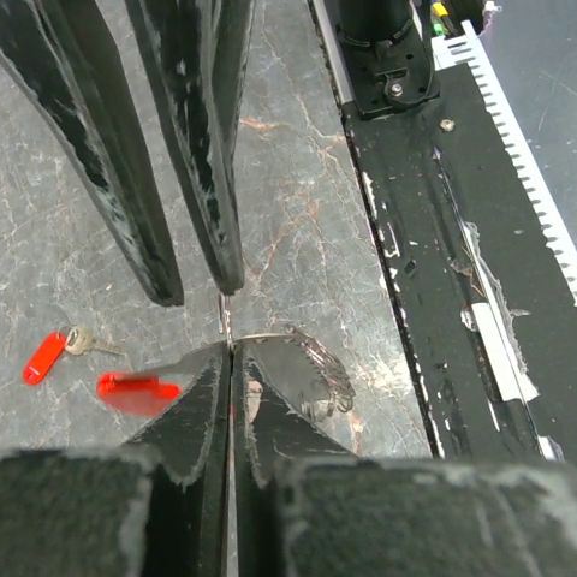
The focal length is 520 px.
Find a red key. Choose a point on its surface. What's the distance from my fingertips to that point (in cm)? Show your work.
Where the fingertips would meet: at (232, 355), depth ≈ 14.9 cm
Red key: at (52, 348), depth ≈ 43.3 cm
Forward = object depth - fingertip depth = 43.3 - 14.9 = 28.4 cm
Right of the fingertips ≈ -15.4 cm
Down from the fingertips ≈ 3.0 cm
Straight-line distance = √(forward² + right² + down²) = √(28.4² + (-15.4)² + 3.0²) = 32.4 cm
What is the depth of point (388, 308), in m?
0.38
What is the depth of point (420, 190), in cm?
41.3
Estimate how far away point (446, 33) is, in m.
0.47
